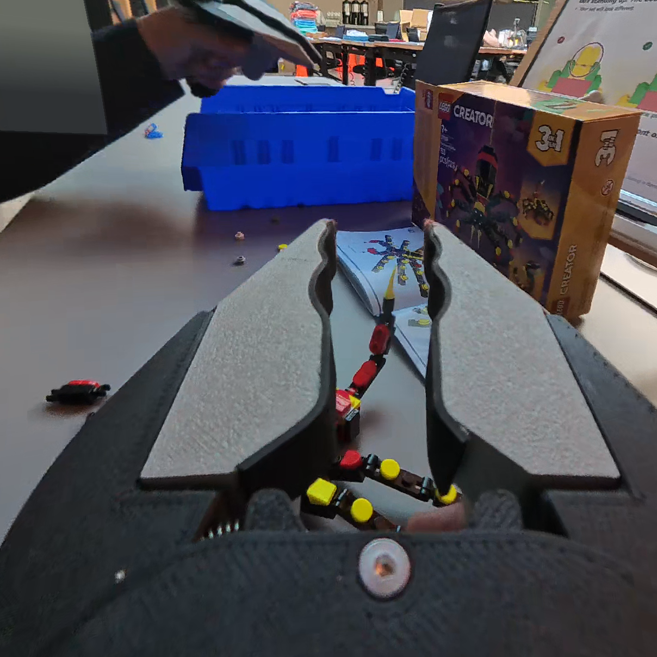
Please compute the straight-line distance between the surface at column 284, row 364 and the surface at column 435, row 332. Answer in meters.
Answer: 0.031m.
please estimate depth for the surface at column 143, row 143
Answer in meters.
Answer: 0.715m.
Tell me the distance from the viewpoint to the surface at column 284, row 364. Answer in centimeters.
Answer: 8.5cm.
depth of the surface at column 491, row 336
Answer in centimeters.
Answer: 8.6cm.
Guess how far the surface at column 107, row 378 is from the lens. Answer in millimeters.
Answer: 268mm.
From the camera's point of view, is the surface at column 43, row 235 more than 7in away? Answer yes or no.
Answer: Yes.
